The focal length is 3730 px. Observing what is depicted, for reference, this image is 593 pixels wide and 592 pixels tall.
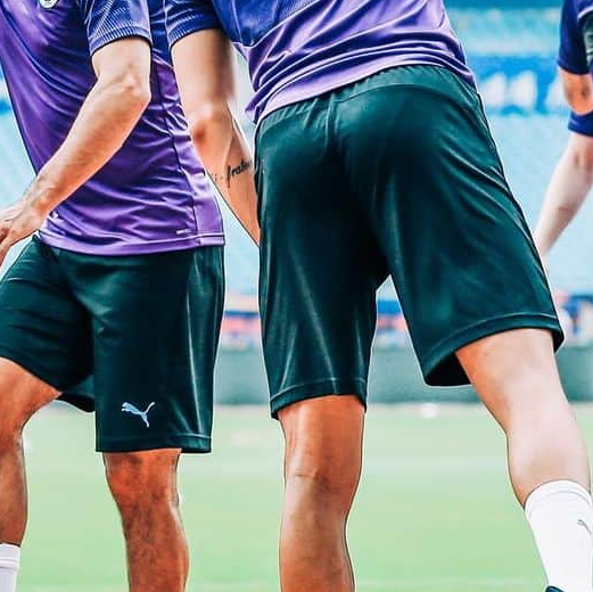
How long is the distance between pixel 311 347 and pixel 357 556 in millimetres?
13055

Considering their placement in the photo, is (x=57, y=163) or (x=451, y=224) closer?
(x=451, y=224)

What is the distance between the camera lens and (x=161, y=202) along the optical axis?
31.5 ft

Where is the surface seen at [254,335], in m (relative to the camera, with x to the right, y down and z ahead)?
(-0.53, 0.49, 46.69)

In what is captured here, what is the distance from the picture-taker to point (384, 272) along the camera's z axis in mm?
7828

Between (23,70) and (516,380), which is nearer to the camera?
(516,380)

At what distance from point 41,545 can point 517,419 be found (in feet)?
48.3

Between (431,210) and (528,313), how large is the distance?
28cm

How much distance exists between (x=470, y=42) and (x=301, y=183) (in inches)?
2077

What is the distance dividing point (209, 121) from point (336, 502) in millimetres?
893

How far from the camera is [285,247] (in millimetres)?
7648

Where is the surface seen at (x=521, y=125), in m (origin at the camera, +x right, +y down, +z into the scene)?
(3.62, -2.74, 60.03)

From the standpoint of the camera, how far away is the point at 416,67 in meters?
7.46

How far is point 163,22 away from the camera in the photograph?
31.9 ft

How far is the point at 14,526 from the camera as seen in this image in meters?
9.35

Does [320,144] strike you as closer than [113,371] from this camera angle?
Yes

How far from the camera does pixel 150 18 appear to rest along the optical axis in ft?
31.5

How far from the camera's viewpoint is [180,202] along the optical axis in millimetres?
9670

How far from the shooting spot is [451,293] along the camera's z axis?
7.23m

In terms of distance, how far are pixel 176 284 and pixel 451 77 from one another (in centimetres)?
216

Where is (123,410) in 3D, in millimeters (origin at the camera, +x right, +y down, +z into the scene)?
(-435, 288, 9391)
